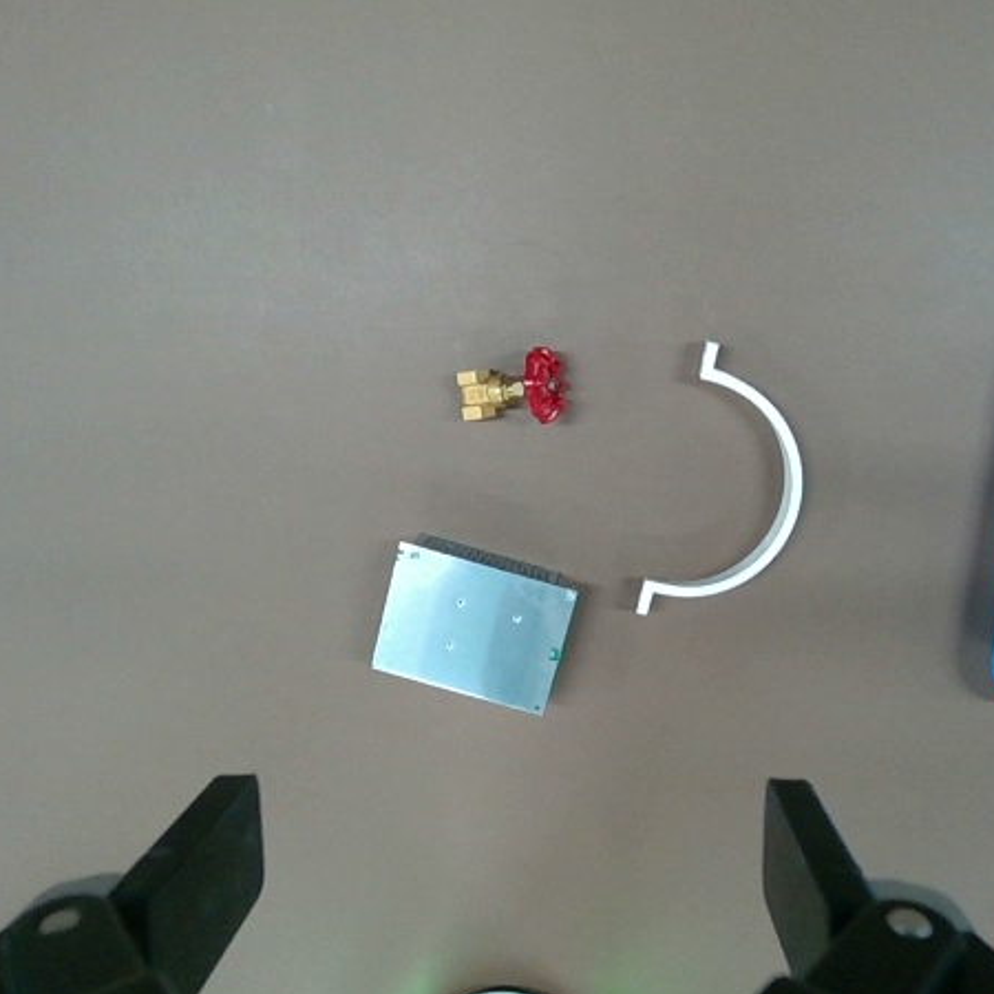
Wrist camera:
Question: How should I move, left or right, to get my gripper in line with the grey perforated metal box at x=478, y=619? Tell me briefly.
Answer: Left!

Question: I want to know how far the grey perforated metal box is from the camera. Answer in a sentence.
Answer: The camera is 23.9 inches from the grey perforated metal box.

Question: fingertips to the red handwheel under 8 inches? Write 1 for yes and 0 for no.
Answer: 0

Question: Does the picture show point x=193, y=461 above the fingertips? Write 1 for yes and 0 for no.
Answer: 1.

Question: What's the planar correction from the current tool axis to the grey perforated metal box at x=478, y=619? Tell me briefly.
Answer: Move 2.1 inches to the left and 2.4 inches down.

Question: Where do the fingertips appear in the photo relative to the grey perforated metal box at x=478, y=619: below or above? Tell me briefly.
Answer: In the photo, the fingertips are below the grey perforated metal box at x=478, y=619.

